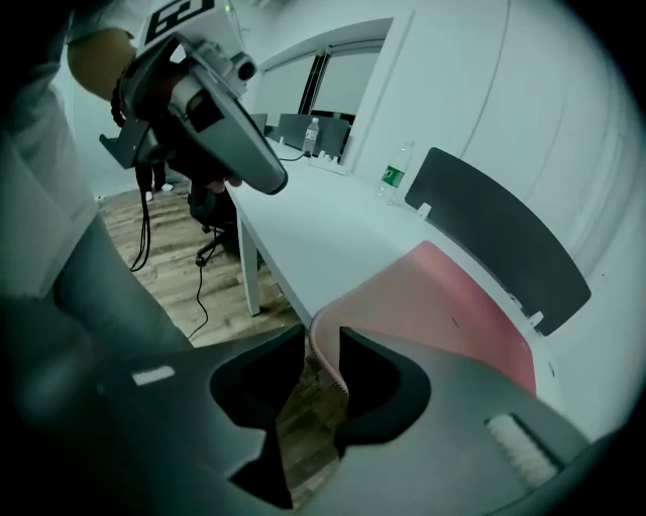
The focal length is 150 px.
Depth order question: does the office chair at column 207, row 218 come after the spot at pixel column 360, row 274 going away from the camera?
Yes.
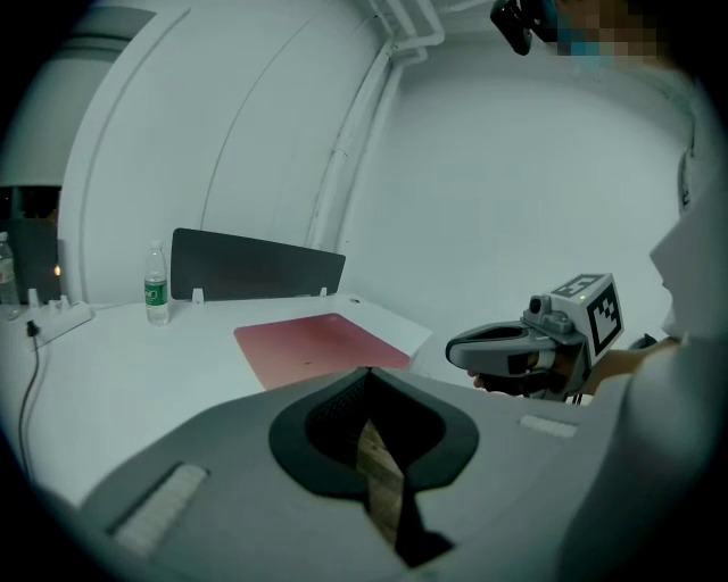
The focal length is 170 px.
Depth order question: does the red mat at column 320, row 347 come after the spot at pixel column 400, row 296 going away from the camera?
No.
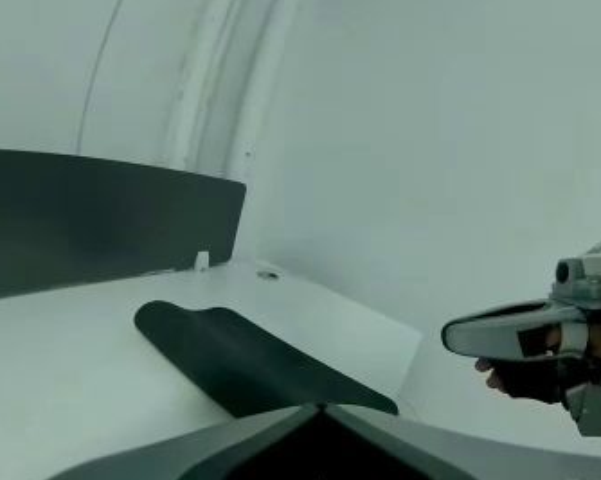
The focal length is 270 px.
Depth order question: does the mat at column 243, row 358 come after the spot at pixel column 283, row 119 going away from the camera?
No.
